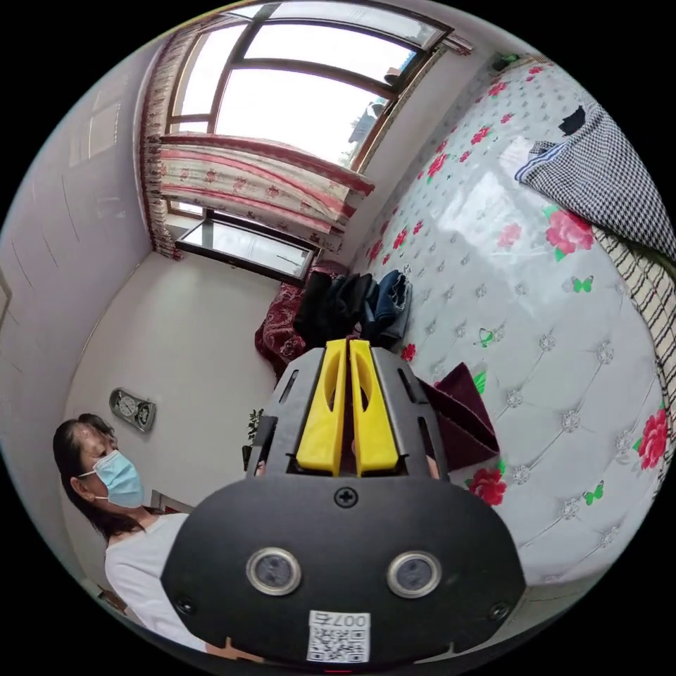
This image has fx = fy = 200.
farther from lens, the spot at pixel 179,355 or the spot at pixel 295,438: spot at pixel 179,355
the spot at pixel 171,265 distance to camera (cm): 178
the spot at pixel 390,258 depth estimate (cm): 110
